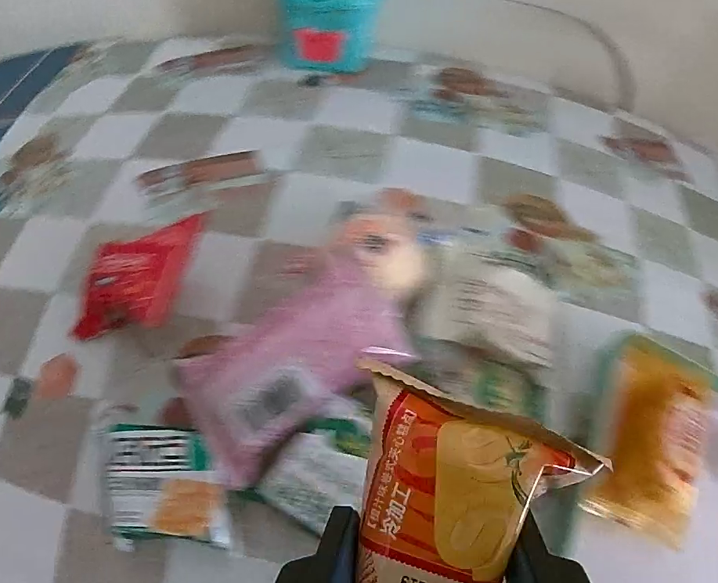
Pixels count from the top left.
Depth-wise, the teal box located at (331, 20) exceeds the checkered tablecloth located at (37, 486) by 15.3 cm.
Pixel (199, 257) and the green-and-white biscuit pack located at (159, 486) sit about 14.9 cm from each other.
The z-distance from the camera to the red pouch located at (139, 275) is 23.5 cm.
